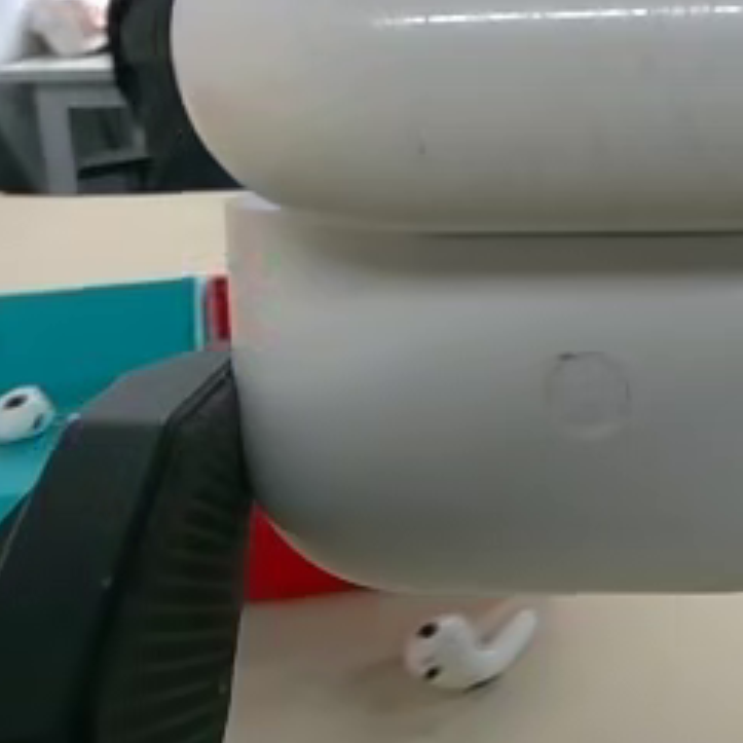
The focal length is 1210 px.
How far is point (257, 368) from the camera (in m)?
0.086
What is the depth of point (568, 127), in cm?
7.4
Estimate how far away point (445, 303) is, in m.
0.082
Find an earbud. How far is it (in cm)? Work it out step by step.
Location: (448, 655)
Endpoints: (404, 658), (524, 649)
Apparent span = √((524 - 404)² + (658 - 649)²) = 120 px
True span ≈ 2.6 cm
Depth = focal length × true span / apparent span = 1210 × 2.6 / 120 = 26.2 cm
